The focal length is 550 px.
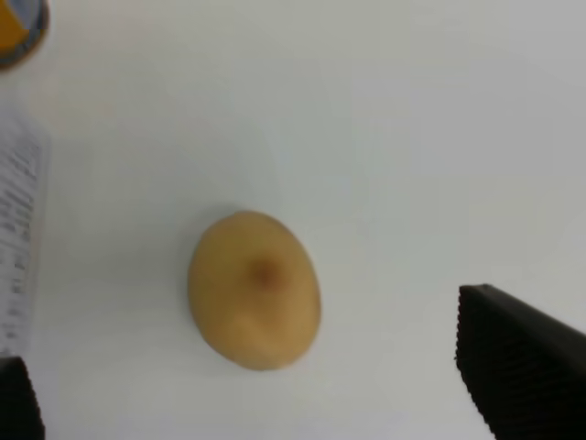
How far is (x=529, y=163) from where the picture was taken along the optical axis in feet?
1.059

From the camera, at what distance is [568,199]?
1.043 feet

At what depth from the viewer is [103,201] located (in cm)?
29.7

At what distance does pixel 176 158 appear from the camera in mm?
305

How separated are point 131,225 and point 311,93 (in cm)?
12.9

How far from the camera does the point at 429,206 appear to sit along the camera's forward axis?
31.4cm

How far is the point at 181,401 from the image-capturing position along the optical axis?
0.919 feet

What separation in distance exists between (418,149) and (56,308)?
21.6cm

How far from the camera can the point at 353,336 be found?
0.295 metres

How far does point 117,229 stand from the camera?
0.965 ft

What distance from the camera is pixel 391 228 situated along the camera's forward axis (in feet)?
1.017

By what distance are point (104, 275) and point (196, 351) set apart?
0.062m

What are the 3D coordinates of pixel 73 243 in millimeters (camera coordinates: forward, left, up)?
(292, 114, -10)

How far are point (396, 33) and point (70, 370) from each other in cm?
26.5

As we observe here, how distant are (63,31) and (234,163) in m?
0.126

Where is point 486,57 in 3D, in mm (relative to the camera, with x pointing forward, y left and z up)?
(341, -120, 102)

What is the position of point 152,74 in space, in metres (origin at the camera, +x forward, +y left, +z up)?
(0.314, 0.078, 0.084)

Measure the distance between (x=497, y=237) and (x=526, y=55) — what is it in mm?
119
